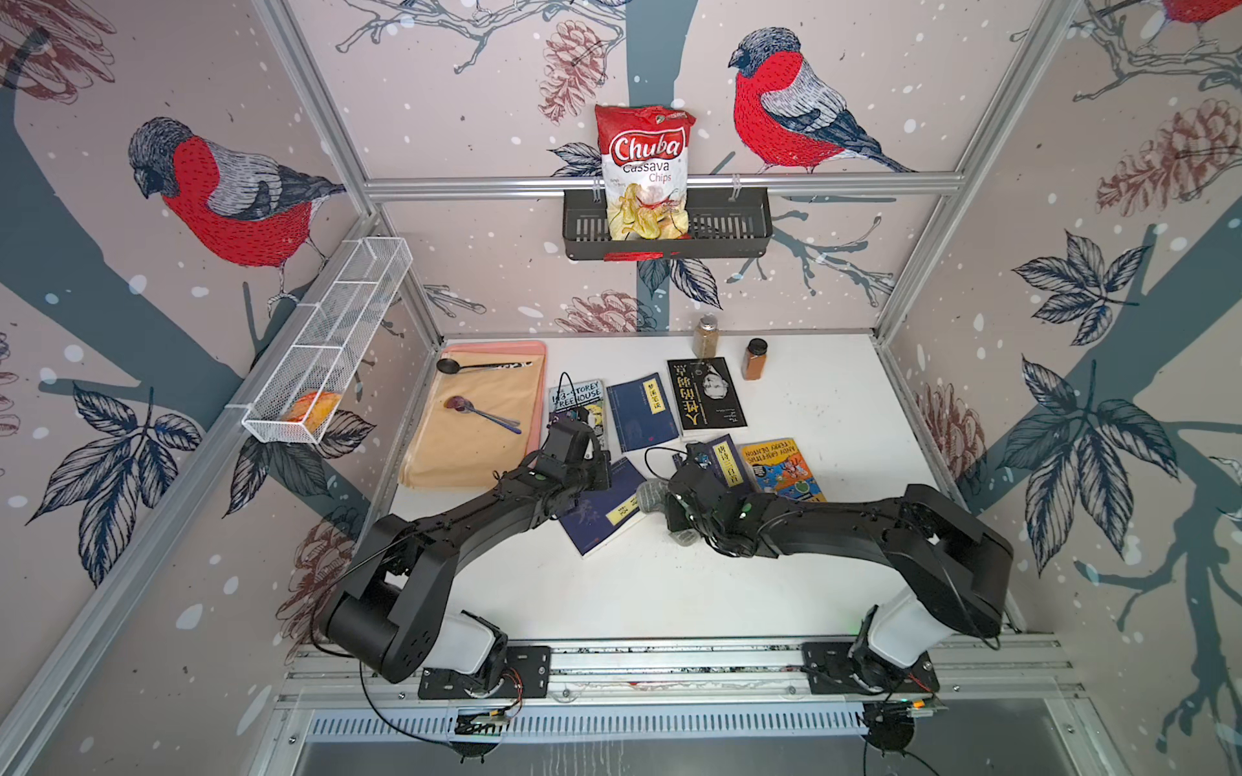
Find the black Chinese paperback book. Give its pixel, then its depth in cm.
(706, 397), 108.5 cm
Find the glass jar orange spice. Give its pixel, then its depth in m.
(754, 359), 1.084 m
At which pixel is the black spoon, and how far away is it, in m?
(447, 365), 1.156 m
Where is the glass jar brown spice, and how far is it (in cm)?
(707, 332), 112.0 cm
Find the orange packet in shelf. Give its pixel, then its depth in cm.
(313, 409), 65.6 cm
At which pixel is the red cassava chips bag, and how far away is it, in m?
(644, 151), 0.830 m
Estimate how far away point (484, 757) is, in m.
0.680
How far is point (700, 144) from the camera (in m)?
0.916
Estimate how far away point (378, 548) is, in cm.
45.3
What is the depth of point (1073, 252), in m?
0.728
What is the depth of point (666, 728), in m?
0.706
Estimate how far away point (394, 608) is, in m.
0.432
